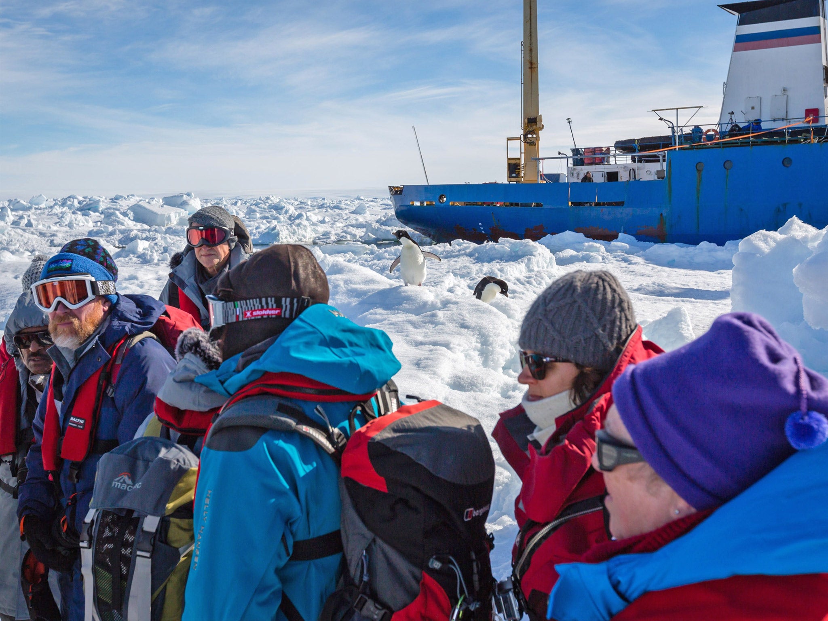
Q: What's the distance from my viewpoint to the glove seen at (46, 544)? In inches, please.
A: Close to 88.7 in.
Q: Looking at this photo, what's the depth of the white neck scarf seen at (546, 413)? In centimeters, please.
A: It's 177.7 cm away.
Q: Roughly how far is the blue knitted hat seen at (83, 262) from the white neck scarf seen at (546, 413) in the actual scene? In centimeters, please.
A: That's roughly 153.2 cm.
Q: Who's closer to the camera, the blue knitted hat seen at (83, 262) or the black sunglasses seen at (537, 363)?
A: The closer one is the black sunglasses.
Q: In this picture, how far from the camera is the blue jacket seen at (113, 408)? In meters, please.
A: Estimated at 2.255 m.
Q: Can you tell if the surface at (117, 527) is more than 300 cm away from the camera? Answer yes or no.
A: no
